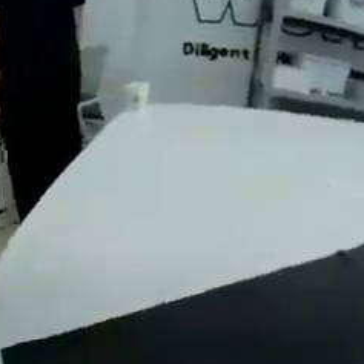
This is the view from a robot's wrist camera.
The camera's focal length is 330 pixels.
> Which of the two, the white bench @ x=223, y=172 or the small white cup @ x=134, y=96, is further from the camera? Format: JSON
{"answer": "small white cup"}
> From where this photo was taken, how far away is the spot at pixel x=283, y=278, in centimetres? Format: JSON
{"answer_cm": 27.3}
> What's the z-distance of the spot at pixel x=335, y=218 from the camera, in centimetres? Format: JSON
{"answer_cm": 37.9}
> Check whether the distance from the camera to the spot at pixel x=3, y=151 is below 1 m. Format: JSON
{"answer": false}
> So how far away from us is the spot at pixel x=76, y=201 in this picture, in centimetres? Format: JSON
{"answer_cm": 41.3}
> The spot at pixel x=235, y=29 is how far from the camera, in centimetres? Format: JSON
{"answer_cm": 242.7}
